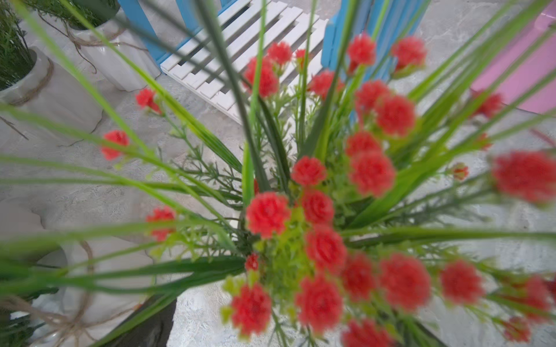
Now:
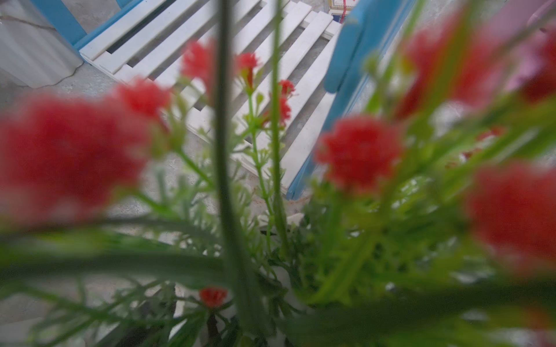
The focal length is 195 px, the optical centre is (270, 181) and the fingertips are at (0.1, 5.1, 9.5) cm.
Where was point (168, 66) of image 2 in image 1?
[220, 73]
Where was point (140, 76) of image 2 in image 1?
[199, 80]
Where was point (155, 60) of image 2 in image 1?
[211, 69]
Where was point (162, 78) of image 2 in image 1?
[214, 82]
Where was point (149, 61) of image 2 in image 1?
[207, 70]
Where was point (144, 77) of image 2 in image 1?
[203, 81]
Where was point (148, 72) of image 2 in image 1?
[206, 77]
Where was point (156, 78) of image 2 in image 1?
[211, 81]
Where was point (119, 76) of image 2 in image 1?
[186, 80]
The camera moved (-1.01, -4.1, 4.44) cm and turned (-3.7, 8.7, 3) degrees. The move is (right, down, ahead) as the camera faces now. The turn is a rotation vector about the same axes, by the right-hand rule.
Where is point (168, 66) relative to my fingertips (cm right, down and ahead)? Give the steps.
Match in image 1: (220, 73)
Lens distortion: small, but non-square pixels can throw off triangulation
Depth by eye ≈ 22.9 cm
Right of the camera ≈ -12.1 cm
Down from the camera ≈ -12.6 cm
Offset = (right, down, depth) - fingertips = (-12.1, -12.6, 22.9) - (0.1, 5.1, 9.5) = (-12.2, -17.7, 13.4) cm
Would closing now pinch that exact spot? no
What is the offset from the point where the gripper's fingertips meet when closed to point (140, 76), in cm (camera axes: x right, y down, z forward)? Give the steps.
Match in image 1: (199, 80)
Lens distortion: small, but non-square pixels can throw off triangulation
Depth by eye ≈ 20.3 cm
Right of the camera ≈ -13.6 cm
Down from the camera ≈ -10.2 cm
Offset = (right, down, depth) - fingertips = (-13.6, -10.2, 20.3) - (0.1, 5.1, 9.5) = (-13.7, -15.3, 10.8) cm
Would closing now pinch that exact spot? no
